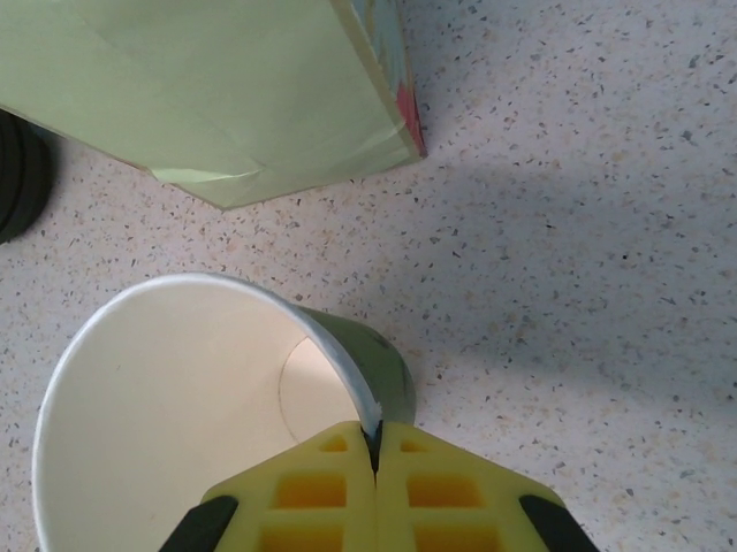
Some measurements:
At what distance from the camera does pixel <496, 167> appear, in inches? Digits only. 7.9
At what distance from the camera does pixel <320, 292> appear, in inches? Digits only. 8.6
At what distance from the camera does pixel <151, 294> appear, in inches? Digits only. 4.2
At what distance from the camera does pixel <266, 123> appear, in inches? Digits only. 5.8
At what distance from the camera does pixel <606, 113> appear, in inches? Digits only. 7.6
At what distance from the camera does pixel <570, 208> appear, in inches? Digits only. 7.5
